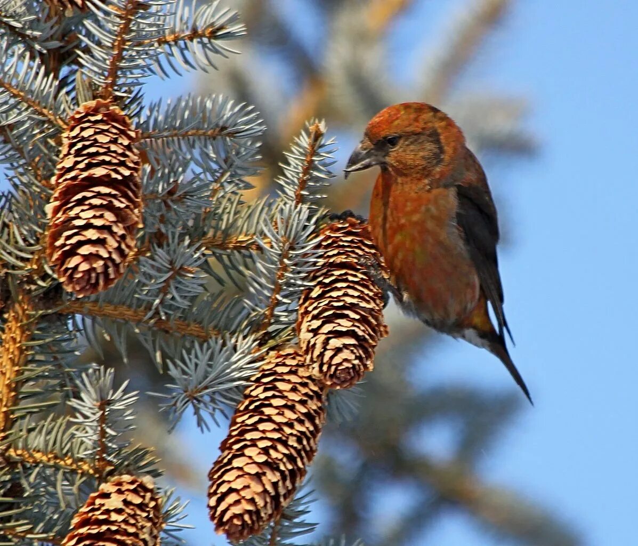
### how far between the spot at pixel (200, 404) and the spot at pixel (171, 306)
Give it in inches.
2.1

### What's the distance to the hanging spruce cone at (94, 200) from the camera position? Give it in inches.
20.6

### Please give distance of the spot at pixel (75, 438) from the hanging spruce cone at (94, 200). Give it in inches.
4.1

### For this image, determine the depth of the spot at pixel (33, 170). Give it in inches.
21.7

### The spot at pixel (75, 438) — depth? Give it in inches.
21.0

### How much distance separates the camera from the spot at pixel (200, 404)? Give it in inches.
21.5

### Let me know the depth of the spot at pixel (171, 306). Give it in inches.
22.5

